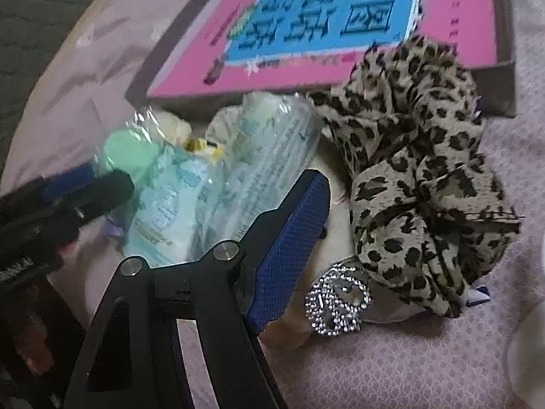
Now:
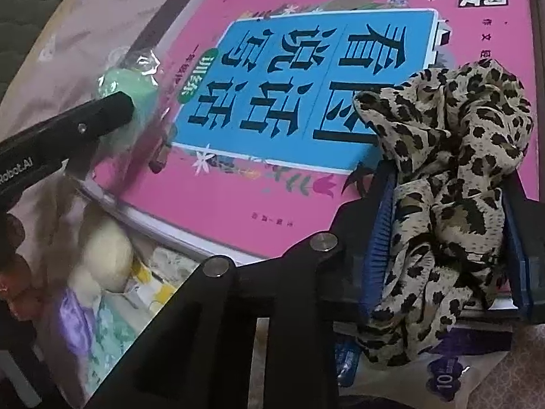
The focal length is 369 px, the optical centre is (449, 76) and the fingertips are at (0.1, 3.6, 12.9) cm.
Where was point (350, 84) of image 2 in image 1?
[365, 3]
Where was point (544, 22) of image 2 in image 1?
out of view
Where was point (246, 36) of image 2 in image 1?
out of view
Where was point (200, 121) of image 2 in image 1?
[248, 45]
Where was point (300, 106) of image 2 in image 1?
[329, 21]
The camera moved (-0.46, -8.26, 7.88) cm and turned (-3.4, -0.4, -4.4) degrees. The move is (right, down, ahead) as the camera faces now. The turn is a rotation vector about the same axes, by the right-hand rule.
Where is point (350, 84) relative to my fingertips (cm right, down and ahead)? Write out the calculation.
Same point in image 1: (365, 3)
Lens distortion: small
With the camera's turn undone = (365, 3) rotated by (3.4, 0.4, 4.4) degrees = (373, -26)
Disparity in y = -26 − 84 = -110 px
Pixels from centre = -26 − 76 = -102 px
Depth = (focal length × move down − pixels from centre × move ahead) / disparity = (369 × (-8.26) − (-102) × 7.88) / (-110) = (-3047.94 − (-803.76)) / (-110) = -2244.18 / (-110) = 20.4 cm
Right of the camera = (x − centre x) × depth / focal length = (350 − 449) × 20.4 / 369 = -5.5 cm
Down from the camera = (y − centre y) × depth / focal length = (84 − 76) × 20.4 / 369 = 0.4 cm
Offset = (right, down, depth) − fingertips = (-5.5, 0.4, 20.4) − (0.1, 3.6, 12.9) = (-5.6, -3.2, 7.5) cm
Between the fingers? no
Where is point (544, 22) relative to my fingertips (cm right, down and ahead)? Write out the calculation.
Same point in image 1: out of view, so can't triangulate
Estimated depth ≈ 19.5 cm
Right of the camera ≈ 5.2 cm
Down from the camera ≈ -3.0 cm
Offset = (right, down, depth) − fingertips = (5.2, -3.0, 19.5) − (0.1, 3.6, 12.9) = (5.1, -6.6, 6.6) cm
Between the fingers? no
